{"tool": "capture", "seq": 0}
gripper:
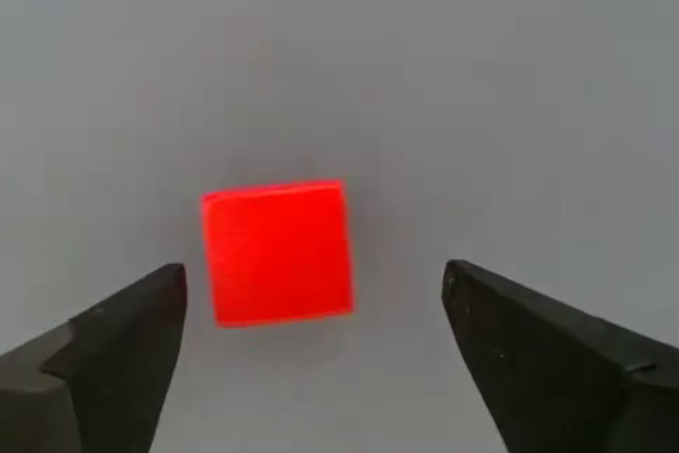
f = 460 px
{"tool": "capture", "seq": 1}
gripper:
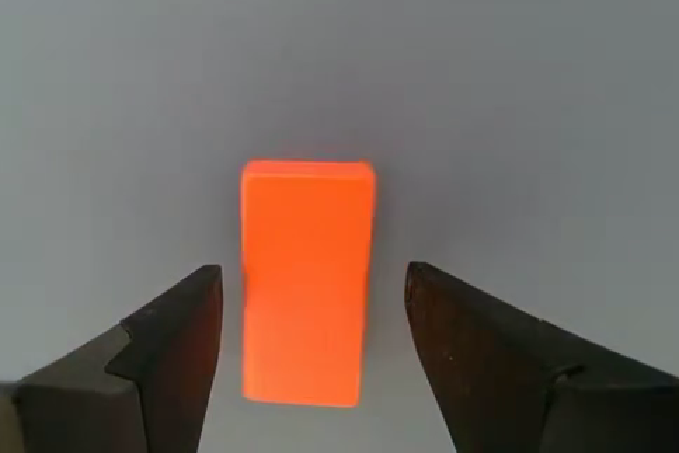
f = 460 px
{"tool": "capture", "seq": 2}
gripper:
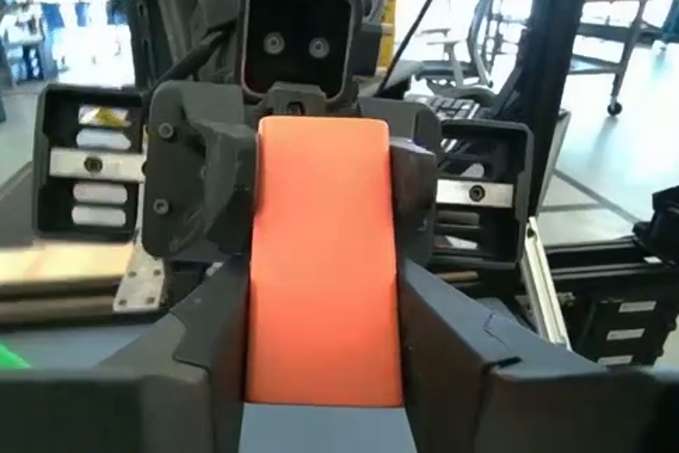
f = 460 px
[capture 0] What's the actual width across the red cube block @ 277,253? 3.1 cm
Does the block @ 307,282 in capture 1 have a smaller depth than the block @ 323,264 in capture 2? no
